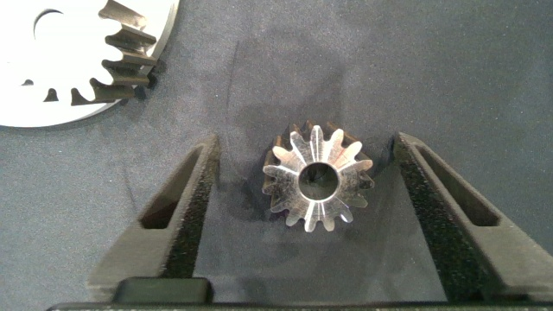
Can you tell if the point at (294, 120) is closer to the camera than the point at (346, 288)? (yes/no)
yes
Give me the range from the camera to the point at (308, 259). In cm, please. Answer in a sentence.
The depth is 14.1 centimeters.
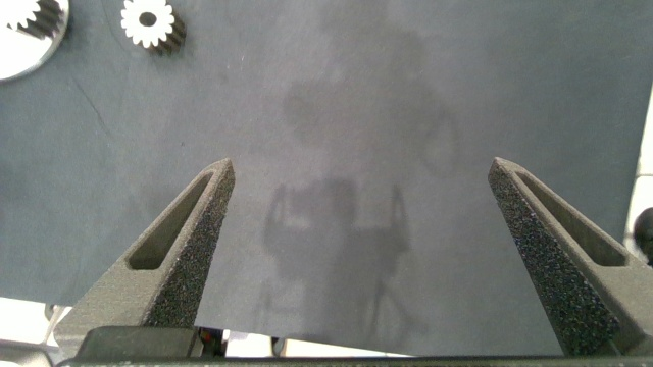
Can you tell if the point at (470, 181) is closer to the camera than the point at (521, 221)? (yes/no)
no
Give me the range from the camera to the point at (617, 20). In cm, please. Answer in a sentence.
The depth is 30.9 centimeters.
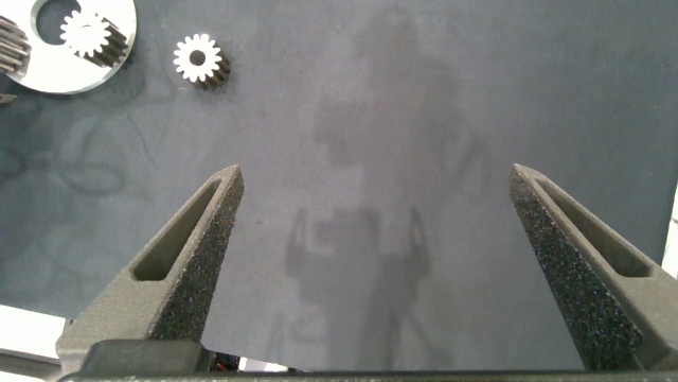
Can you tell if the point at (584, 319) is closer to the camera than the point at (66, 151)? (yes/no)
yes
Give me the range from the camera to the point at (420, 18). In cm, please. Answer in a sentence.
The depth is 32.9 centimeters.
